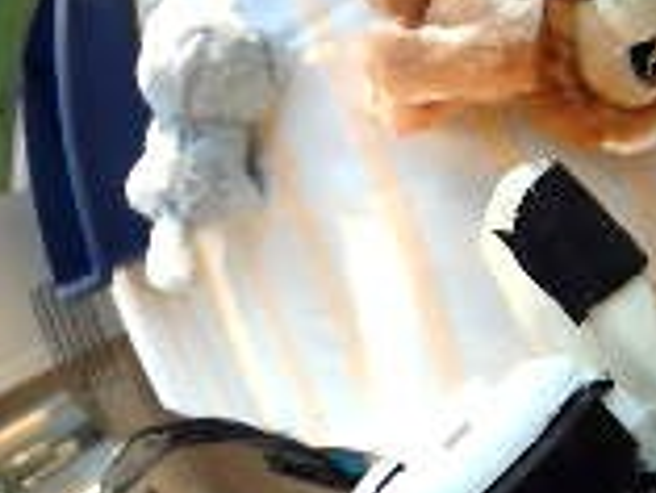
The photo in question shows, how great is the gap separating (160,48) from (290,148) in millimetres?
102

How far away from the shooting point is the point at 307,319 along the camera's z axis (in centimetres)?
23.3

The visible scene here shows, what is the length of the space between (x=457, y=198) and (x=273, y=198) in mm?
125

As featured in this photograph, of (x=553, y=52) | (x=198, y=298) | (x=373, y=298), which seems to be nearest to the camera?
(x=553, y=52)

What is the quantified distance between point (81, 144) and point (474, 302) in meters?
0.298

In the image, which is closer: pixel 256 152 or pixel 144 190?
pixel 144 190

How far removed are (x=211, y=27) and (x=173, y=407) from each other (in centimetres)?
52.4

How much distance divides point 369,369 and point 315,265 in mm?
85

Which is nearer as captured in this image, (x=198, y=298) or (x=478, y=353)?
(x=478, y=353)

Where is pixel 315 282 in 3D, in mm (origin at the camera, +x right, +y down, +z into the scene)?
(-9, 25, 220)

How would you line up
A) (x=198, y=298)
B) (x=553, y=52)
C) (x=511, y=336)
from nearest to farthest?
(x=553, y=52) < (x=511, y=336) < (x=198, y=298)

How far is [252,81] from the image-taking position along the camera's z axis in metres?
0.171

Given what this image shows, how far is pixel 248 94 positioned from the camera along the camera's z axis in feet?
0.572

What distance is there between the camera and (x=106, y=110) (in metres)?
0.226

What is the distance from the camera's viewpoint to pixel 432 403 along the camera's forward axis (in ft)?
0.627

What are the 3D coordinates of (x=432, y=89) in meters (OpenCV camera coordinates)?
(0.036, -0.055, 0.100)

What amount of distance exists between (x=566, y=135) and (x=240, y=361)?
0.311 m

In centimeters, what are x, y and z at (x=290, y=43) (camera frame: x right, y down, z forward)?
(-2.4, -13.2, 18.3)

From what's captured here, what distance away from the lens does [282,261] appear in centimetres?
23.2

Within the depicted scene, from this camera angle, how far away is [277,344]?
0.848 ft

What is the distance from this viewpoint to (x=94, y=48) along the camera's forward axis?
21.6 cm

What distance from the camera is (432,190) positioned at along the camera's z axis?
0.162 metres
